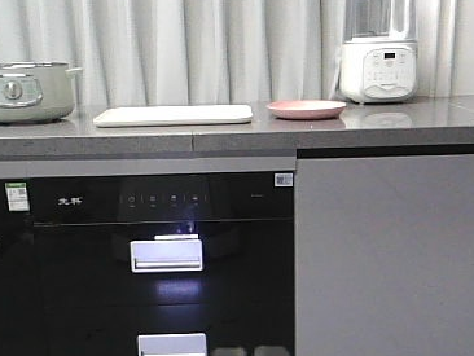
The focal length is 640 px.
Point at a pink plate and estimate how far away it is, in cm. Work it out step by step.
Pixel: (286, 109)
Edges: (271, 110), (342, 110)
Size in the image = 342 − 271 = 71 px
True size ≈ 16.9 cm
Distance from the camera = focal length × true size / size in the image = 640 × 16.9 / 71 = 152.3 cm
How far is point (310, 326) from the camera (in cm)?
152.6
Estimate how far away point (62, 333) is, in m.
1.519
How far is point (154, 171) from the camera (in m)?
1.400
